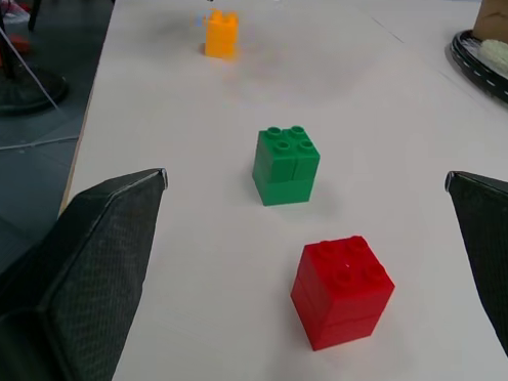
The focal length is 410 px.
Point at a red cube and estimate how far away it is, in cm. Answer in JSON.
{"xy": [343, 291], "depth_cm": 15.6}
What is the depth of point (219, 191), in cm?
25.2
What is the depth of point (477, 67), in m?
0.45
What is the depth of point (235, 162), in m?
0.28
